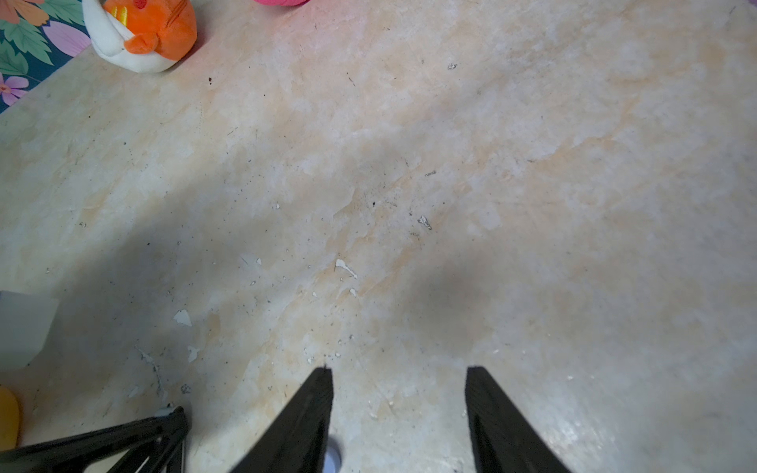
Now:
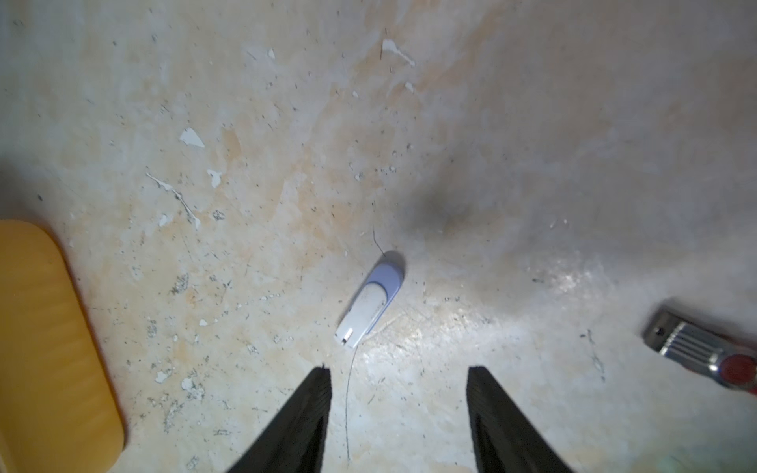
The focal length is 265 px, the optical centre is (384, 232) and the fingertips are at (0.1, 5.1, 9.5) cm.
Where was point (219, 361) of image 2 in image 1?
out of view
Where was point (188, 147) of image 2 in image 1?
[178, 325]
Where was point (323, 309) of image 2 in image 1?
out of view
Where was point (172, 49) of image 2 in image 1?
[189, 251]
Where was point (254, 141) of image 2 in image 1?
[233, 324]
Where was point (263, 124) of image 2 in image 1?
[243, 311]
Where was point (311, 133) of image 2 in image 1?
[278, 320]
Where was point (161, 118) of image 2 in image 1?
[164, 300]
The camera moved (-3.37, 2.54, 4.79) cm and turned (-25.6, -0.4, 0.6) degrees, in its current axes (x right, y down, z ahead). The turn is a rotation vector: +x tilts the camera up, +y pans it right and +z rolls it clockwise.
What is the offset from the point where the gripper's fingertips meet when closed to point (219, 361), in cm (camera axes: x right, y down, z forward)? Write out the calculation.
In image 1: out of view, so can't triangulate
Depth by eye ≈ 20.2 cm
Right of the camera ≈ -12.6 cm
Down from the camera ≈ 9.2 cm
From the fingertips = (right, down, depth) − fingertips = (-12.6, 9.2, 20.2) − (0.1, 5.1, 9.5) = (-12.7, 4.1, 10.7) cm
Between the fingers? no
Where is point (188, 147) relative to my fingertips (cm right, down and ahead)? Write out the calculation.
In image 1: (178, 325)
Lens distortion: small, but non-square pixels can throw off triangulation
Depth by eye ≈ 17.8 cm
Right of the camera ≈ -13.2 cm
Down from the camera ≈ -5.3 cm
From the fingertips = (right, down, depth) − fingertips = (-13.2, -5.3, 17.8) − (0.1, 5.1, 9.5) = (-13.3, -10.4, 8.3) cm
Between the fingers? no
